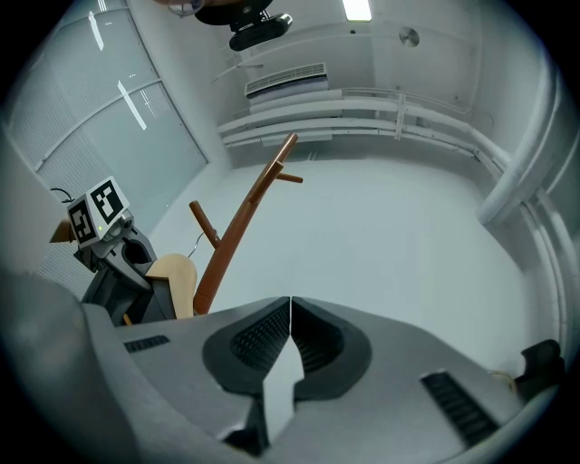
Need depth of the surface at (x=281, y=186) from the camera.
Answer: 1135 mm
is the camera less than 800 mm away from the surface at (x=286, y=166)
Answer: no
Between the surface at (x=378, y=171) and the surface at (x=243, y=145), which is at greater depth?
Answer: the surface at (x=243, y=145)
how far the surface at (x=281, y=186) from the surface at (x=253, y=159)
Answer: 730 mm
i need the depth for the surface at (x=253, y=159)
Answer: 1523 mm
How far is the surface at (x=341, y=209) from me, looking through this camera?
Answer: 862 mm
